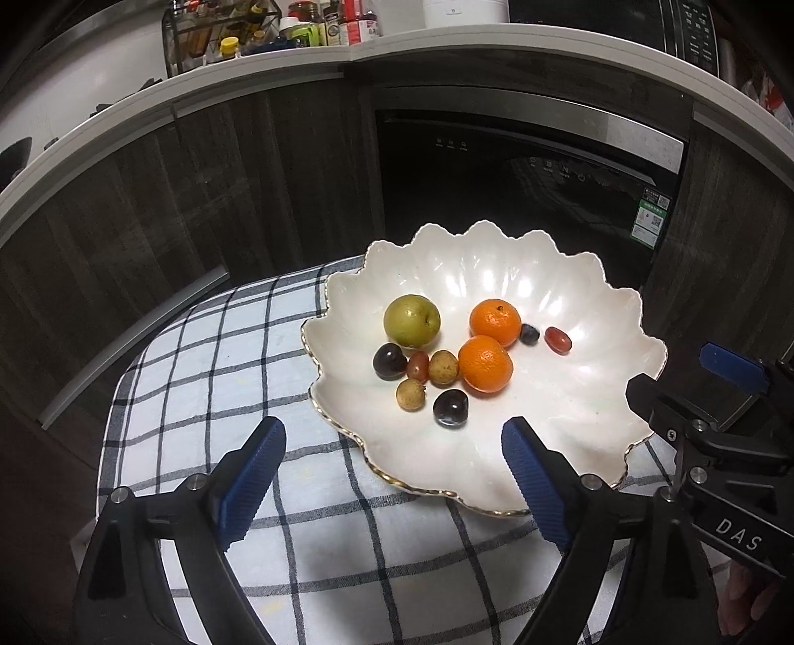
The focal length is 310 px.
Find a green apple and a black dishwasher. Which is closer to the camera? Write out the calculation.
Green apple: at (411, 320), depth ≈ 24.6 cm
Black dishwasher: at (521, 198), depth ≈ 44.7 cm
Depths: 24.6 < 44.7
Closer: green apple
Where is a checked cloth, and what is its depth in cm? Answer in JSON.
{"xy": [208, 376], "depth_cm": 27.4}
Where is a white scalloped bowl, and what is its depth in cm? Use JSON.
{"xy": [586, 397], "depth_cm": 21.5}
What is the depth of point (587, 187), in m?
0.348
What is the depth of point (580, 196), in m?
0.365
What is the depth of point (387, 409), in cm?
22.8
